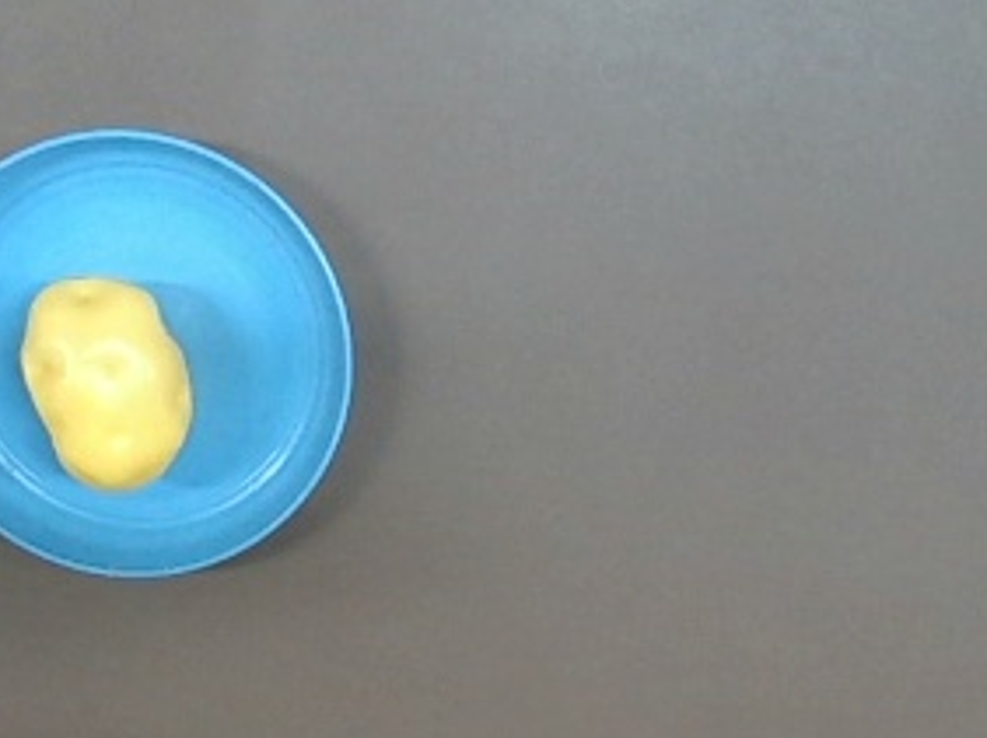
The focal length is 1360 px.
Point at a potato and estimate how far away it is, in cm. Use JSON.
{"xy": [103, 375], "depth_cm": 55.5}
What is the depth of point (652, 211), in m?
0.601
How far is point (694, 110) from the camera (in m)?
0.592
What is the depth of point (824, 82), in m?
0.590
